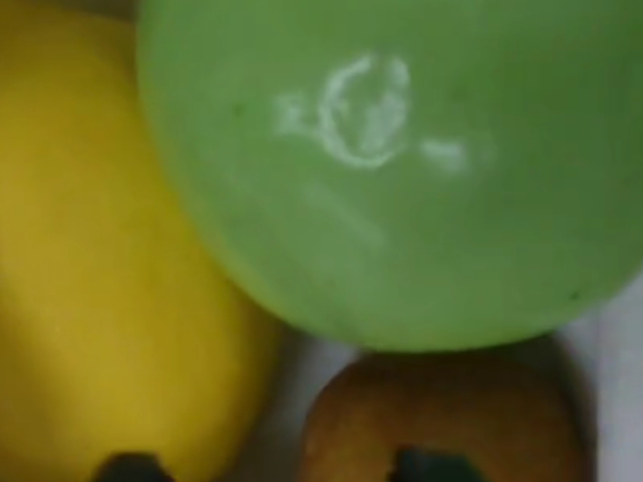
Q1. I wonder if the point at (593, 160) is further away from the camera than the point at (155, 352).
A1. nope

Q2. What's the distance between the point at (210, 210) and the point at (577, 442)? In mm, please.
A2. Around 74mm, point to point.

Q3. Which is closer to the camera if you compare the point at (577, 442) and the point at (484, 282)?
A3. I'd say the point at (484, 282).

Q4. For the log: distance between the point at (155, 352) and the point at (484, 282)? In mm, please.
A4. That's roughly 52mm.

